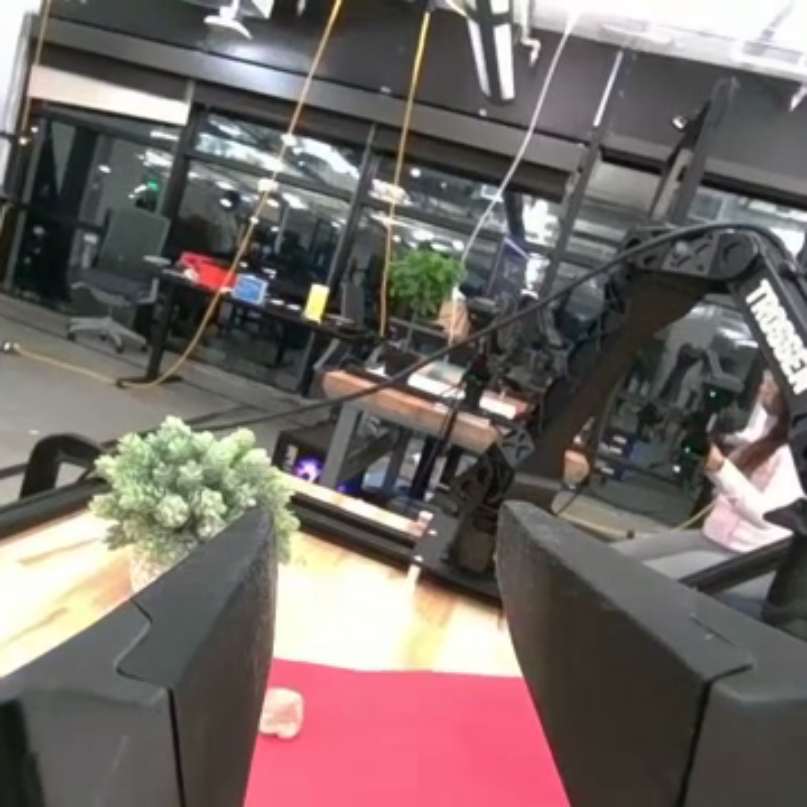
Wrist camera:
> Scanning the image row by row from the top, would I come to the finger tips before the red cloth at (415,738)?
yes
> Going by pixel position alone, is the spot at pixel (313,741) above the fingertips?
no
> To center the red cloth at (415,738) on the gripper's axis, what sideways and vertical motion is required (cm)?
5.4 right and 31.3 down
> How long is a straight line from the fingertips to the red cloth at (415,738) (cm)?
42.4
